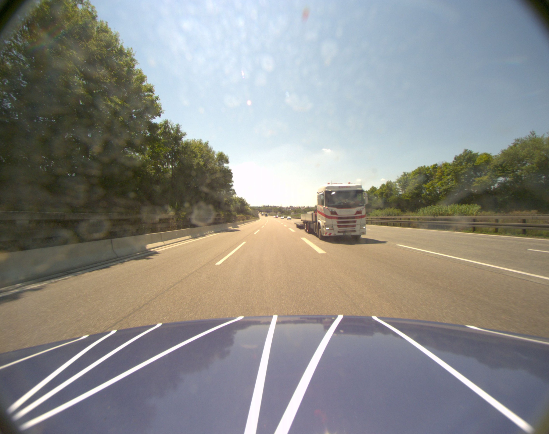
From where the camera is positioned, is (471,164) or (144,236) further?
(471,164)

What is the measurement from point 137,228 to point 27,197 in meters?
4.30

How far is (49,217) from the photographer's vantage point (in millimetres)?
7009

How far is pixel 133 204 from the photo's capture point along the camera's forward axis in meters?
13.3

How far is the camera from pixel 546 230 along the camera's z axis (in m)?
9.74

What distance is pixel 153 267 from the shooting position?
6.93m

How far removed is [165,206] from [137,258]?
29.9 ft

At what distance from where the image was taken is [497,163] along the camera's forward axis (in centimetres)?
3217

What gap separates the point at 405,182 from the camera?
59484 millimetres

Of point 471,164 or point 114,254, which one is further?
point 471,164

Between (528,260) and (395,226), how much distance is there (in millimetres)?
17606

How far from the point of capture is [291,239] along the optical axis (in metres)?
13.7

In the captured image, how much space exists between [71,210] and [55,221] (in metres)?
1.58

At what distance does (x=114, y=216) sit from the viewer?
9833 millimetres

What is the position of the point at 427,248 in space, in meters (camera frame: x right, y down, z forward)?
(6.93, 1.32, 8.80)

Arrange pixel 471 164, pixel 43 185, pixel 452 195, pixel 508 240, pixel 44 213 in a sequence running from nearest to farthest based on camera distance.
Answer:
pixel 44 213 < pixel 43 185 < pixel 508 240 < pixel 471 164 < pixel 452 195

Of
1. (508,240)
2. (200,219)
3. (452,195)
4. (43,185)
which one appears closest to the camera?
(43,185)

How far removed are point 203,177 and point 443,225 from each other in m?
25.4

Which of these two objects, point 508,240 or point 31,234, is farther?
point 508,240

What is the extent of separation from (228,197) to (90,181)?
25.1m

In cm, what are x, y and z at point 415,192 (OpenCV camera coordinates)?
(3726, -699, 5141)

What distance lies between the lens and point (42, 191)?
840cm

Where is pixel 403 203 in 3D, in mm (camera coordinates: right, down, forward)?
(39340, -4796, 59115)
